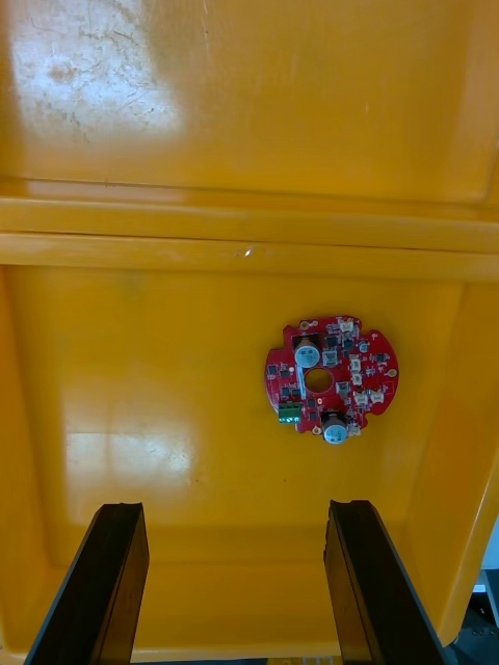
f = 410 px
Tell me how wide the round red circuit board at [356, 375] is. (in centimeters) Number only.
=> 9.0
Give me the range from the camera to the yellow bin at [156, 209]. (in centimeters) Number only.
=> 18.5
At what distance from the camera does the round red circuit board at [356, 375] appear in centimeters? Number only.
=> 27.6
